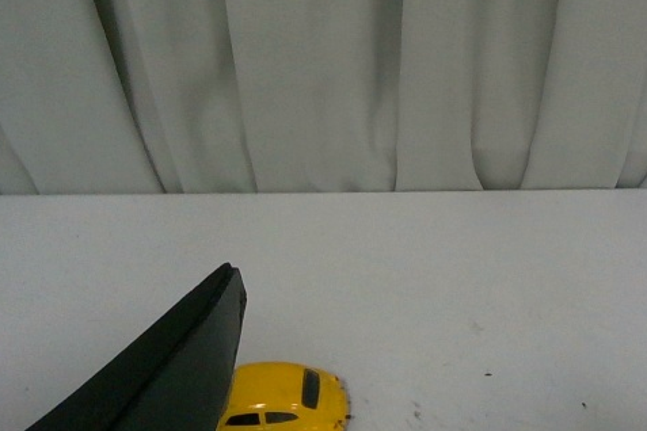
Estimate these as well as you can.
Depth of the yellow beetle toy @ (282, 408) from the viewer? -> 301mm
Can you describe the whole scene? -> A plain white surface stretches back to a pale grey curtain hanging in folds. A dark, pointed gripper finger reaches in from the lower left, next to a yellow toy car that is partly cut off by the bottom edge. A few small dark specks and marks are scattered on the surface.
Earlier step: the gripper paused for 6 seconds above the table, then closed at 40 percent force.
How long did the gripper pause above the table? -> The gripper paused for 6 seconds.
Move the end effector until it points at the yellow beetle toy @ (282, 408) — how far in each direction, sideways and vertical? -> Left by 71mm / down by 209mm
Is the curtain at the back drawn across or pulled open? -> Drawn across
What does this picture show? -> A yellow toy car sits on a white surface beside a dark gripper finger, with a pale grey curtain behind.
